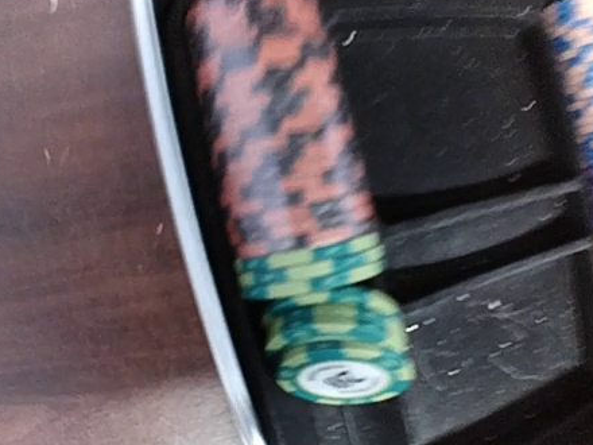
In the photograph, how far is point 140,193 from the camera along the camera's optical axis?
0.138m

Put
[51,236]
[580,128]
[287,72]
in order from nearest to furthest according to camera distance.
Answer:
[287,72] → [51,236] → [580,128]

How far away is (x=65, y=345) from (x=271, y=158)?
91 millimetres

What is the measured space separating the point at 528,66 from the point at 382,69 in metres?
0.071

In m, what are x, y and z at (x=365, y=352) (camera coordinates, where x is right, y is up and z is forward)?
(0.018, -0.034, 0.113)

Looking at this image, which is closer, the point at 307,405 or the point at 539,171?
the point at 307,405

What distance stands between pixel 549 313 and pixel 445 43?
4.65 inches

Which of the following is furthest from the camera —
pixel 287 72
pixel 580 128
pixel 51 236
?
pixel 580 128

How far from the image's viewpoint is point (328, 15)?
0.132 meters

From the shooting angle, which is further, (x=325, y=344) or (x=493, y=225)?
(x=493, y=225)

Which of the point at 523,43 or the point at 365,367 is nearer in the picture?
the point at 365,367

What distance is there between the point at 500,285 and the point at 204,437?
0.123 meters

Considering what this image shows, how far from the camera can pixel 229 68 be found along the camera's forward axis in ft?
0.347

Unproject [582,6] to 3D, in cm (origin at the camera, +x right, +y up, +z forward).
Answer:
(11.0, 8.7, 14.0)

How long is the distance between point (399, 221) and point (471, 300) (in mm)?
43

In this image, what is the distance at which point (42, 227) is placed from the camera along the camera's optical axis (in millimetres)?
130

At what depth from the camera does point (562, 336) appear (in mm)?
170

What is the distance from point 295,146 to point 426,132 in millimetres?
70

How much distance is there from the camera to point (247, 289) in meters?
0.112

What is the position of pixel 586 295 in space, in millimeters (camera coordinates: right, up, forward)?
(124, -30, 165)

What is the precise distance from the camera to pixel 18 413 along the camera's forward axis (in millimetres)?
124

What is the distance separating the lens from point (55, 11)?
0.133 metres

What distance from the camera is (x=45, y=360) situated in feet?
0.420
